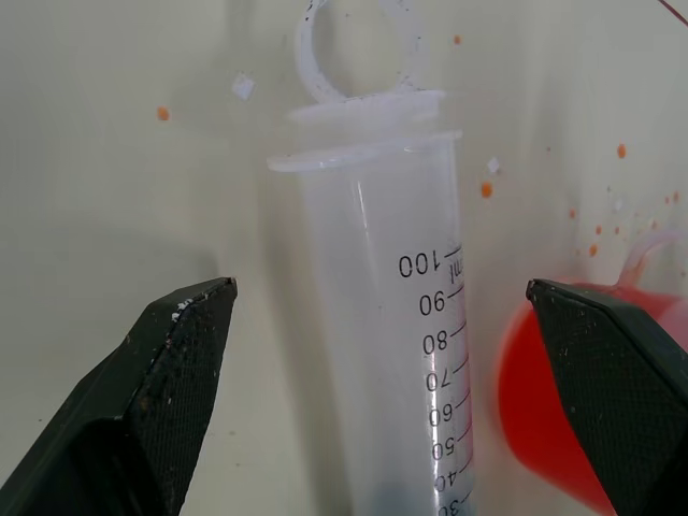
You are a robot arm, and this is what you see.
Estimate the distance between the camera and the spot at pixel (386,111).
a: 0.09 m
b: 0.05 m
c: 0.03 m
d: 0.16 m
a
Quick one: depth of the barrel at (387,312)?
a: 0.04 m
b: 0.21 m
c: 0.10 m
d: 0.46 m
c
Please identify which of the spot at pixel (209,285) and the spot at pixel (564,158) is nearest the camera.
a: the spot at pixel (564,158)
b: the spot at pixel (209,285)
b
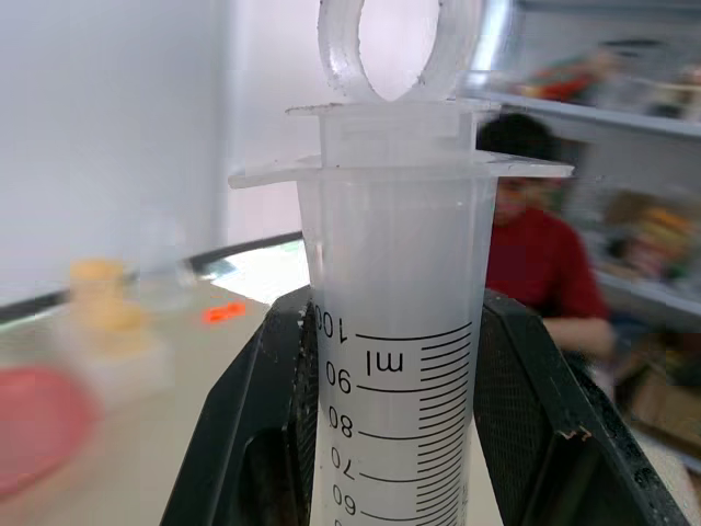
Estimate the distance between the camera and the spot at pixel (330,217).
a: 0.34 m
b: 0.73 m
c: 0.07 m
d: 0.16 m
c
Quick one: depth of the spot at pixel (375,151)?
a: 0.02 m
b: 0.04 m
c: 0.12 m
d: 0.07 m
d
